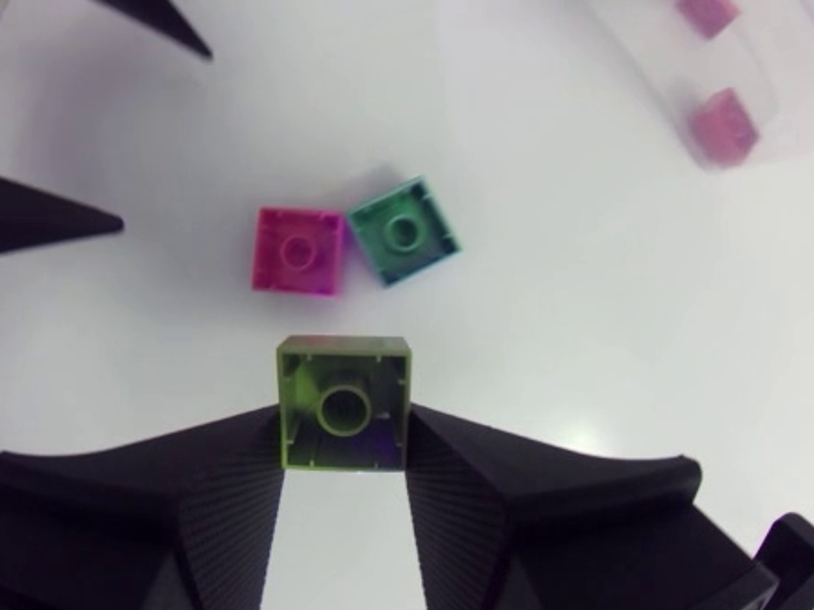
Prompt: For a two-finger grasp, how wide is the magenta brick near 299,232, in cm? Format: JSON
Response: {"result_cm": 3.3}

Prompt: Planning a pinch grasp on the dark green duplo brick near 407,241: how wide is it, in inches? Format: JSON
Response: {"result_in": 1.2}

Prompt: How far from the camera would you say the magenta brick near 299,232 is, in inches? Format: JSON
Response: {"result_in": 5.9}

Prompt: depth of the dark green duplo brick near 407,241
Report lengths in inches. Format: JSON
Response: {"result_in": 5.8}

